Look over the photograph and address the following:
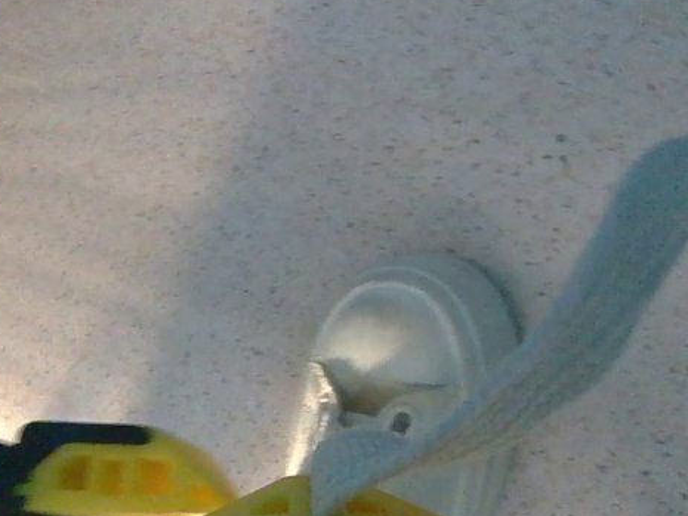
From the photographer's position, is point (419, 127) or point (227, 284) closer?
point (419, 127)

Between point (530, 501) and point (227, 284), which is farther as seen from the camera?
point (227, 284)

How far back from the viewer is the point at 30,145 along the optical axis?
527 millimetres

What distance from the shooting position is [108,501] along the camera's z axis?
16.1cm

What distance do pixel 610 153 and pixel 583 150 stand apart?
0.01 meters

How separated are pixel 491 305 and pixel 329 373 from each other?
0.241 feet

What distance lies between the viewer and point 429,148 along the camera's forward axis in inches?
11.23

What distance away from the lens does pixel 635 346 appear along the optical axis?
22.5 cm

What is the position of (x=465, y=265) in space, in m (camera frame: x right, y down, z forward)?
(0.052, 0.004, 0.256)

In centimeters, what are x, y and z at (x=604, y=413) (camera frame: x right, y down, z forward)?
(10.2, 6.1, 23.0)

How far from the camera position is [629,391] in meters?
0.23

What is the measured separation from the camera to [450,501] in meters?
0.22

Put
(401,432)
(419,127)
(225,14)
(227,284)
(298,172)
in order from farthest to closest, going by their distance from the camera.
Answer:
(225,14) → (227,284) → (298,172) → (419,127) → (401,432)

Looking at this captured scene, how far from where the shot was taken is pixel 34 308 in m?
0.50

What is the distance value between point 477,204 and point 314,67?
5.14 inches

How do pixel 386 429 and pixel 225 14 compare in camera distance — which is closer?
pixel 386 429

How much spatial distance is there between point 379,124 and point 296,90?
64mm

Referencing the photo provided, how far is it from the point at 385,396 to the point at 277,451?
0.403ft

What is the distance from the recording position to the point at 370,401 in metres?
0.23

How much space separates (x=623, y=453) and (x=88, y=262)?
0.40 meters

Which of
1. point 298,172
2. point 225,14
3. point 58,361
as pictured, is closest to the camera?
point 298,172

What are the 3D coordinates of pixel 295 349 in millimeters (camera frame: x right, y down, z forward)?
(-28, 52, 323)

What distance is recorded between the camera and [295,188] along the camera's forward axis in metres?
0.33
